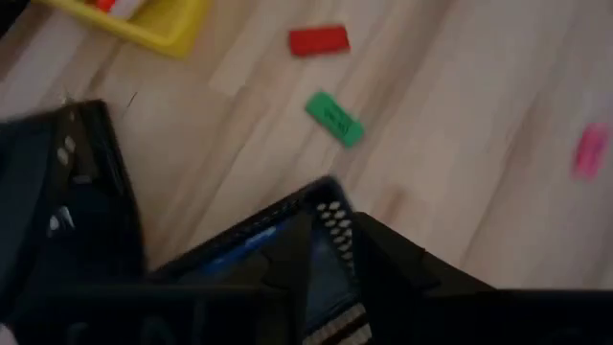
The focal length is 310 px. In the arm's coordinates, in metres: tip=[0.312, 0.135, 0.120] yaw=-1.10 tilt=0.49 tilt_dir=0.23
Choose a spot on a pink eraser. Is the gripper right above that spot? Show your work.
Pink eraser: pixel (595, 138)
Going straight down, the gripper lands at: (300, 222)
Gap right in the picture: about 0.285 m
Gap up in the picture: about 0.077 m
Picture right, in the arm's axes = (cos(yaw), sin(yaw)) = (cos(-1.10), sin(-1.10)) = (0.454, -0.891)
Picture up, in the arm's axes = (-sin(yaw), cos(yaw)) = (0.891, 0.454)
Move = gap right * picture right + gap up * picture up = 0.285 * (0.454, -0.891) + 0.077 * (0.891, 0.454) = (0.198, -0.219) m
Goal = tip + move = (0.312, 0.135) + (0.198, -0.219) = (0.510, -0.084) m
Distance to move = sqrt(0.198^2 + (-0.219)^2) = 0.295 m
Lined up (within 0.02 m)? 0.295 >= 0.02, so no
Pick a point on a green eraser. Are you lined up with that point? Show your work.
Green eraser: pixel (330, 115)
Going straight down, the gripper lands at: (300, 222)
Gap right in the picture: about 0.024 m
Gap up in the picture: about 0.084 m
Picture right, in the arm's axes = (cos(yaw), sin(yaw)) = (cos(-1.10), sin(-1.10)) = (0.454, -0.891)
Picture up, in the arm's axes = (-sin(yaw), cos(yaw)) = (0.891, 0.454)
Move = gap right * picture right + gap up * picture up = 0.024 * (0.454, -0.891) + 0.084 * (0.891, 0.454) = (0.086, 0.017) m
Goal = tip + move = (0.312, 0.135) + (0.086, 0.017) = (0.398, 0.152) m
Distance to move = sqrt(0.086^2 + 0.017^2) = 0.088 m
Lined up (within 0.02 m)? 0.088 >= 0.02, so no
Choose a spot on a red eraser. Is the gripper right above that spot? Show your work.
Red eraser: pixel (322, 39)
Going straight down, the gripper lands at: (300, 222)
Gap right in the picture: about 0.016 m
Gap up in the picture: about 0.144 m
Picture right, in the arm's axes = (cos(yaw), sin(yaw)) = (cos(-1.10), sin(-1.10)) = (0.454, -0.891)
Picture up, in the arm's axes = (-sin(yaw), cos(yaw)) = (0.891, 0.454)
Move = gap right * picture right + gap up * picture up = 0.016 * (0.454, -0.891) + 0.144 * (0.891, 0.454) = (0.136, 0.051) m
Goal = tip + move = (0.312, 0.135) + (0.136, 0.051) = (0.448, 0.186) m
Distance to move = sqrt(0.136^2 + 0.051^2) = 0.145 m
Lined up (within 0.02 m)? 0.145 >= 0.02, so no
